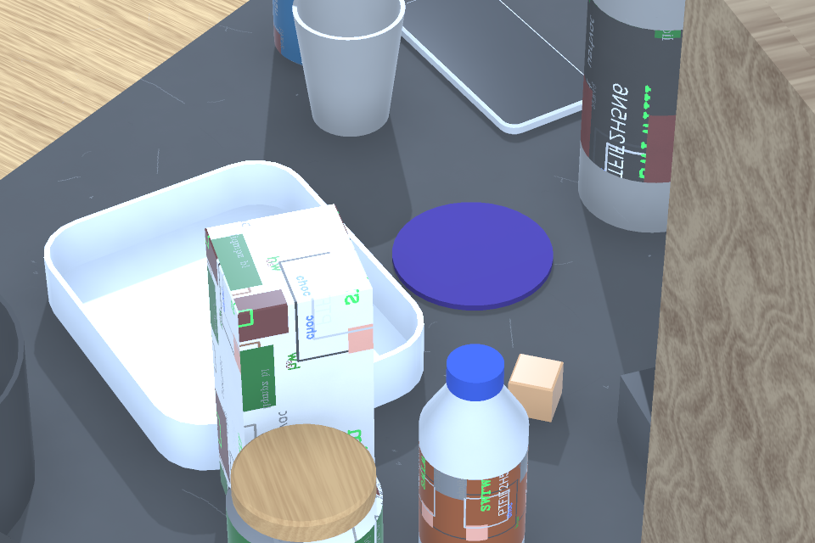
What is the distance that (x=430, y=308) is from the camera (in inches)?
63.81

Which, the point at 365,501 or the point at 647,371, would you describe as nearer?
the point at 365,501

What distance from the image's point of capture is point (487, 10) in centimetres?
184.7

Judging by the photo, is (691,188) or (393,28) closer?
(691,188)

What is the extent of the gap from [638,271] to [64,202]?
1.205ft

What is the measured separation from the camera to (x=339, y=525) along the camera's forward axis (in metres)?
1.340

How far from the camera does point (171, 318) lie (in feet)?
5.279

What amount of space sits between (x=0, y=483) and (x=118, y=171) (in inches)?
12.99

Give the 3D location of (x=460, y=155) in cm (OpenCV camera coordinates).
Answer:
(3.5, -7.5, 173.6)

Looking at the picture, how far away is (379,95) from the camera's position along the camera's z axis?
1733 millimetres

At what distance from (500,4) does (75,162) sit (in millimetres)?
326

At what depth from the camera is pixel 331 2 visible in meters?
1.748

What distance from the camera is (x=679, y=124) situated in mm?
1004

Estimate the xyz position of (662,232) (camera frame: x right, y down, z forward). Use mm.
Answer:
(160, -24, 1676)

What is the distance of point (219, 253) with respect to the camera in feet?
4.496

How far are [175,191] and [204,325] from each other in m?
0.099

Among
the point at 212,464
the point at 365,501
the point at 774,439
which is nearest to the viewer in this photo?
the point at 774,439
